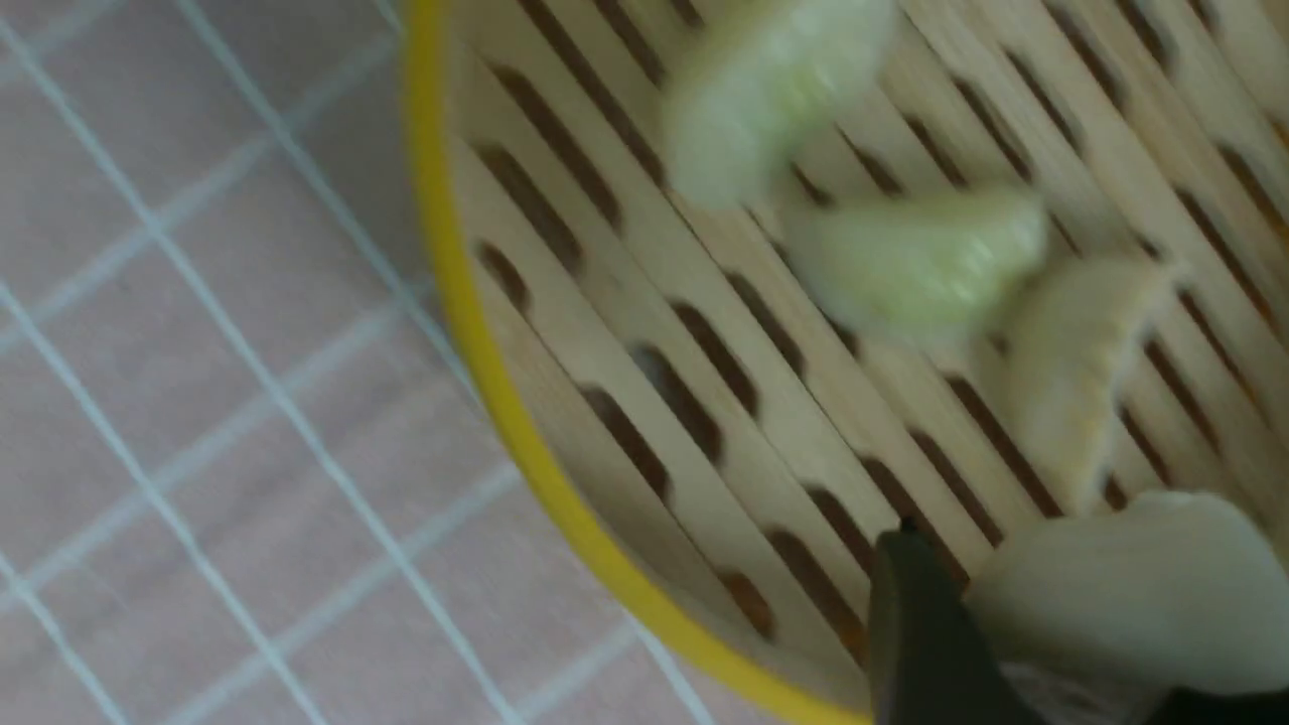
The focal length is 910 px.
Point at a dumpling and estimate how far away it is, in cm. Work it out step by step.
Location: (1081, 323)
Endpoints: (1034, 465), (1112, 257)
Apparent span = √((1112 - 1034)² + (465 - 257)²) = 222 px
Physical span ≈ 5.2 cm
Distance from the camera = focal length · physical span / apparent span = 910 · 5.2 / 222 = 21.3 cm
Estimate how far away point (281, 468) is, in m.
0.231
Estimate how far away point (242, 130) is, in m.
0.230
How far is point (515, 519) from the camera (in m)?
0.234
